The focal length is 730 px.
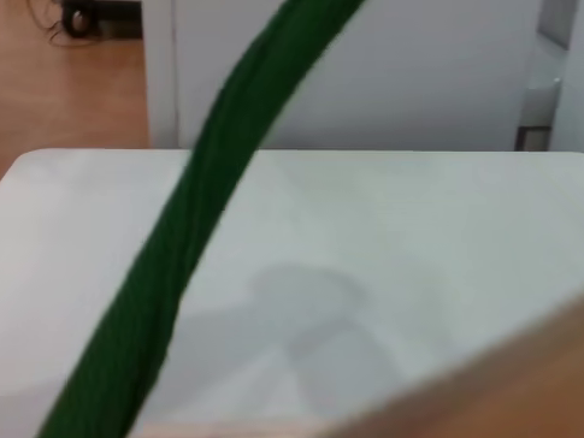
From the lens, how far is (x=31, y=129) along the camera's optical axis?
2.076 m

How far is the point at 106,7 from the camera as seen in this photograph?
279.7 centimetres

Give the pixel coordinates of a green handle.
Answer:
(188, 236)

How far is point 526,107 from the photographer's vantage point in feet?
2.576

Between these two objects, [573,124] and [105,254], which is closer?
[105,254]

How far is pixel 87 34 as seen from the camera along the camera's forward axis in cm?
284.8

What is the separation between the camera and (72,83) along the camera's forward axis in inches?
95.22

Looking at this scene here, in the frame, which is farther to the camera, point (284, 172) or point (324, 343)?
point (284, 172)

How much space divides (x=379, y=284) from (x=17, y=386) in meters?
0.240

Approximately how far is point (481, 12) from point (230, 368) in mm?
455

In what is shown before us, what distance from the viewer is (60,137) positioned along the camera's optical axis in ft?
6.661

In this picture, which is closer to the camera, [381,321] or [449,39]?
[381,321]

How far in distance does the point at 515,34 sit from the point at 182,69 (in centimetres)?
32.8

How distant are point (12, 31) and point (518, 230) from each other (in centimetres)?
277.0

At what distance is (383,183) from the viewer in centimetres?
65.3

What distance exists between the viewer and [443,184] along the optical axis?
2.144ft

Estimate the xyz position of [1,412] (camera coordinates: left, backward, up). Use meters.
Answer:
(0.155, -0.396, -0.104)

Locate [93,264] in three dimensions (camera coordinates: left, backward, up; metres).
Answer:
(0.142, -0.526, -0.032)
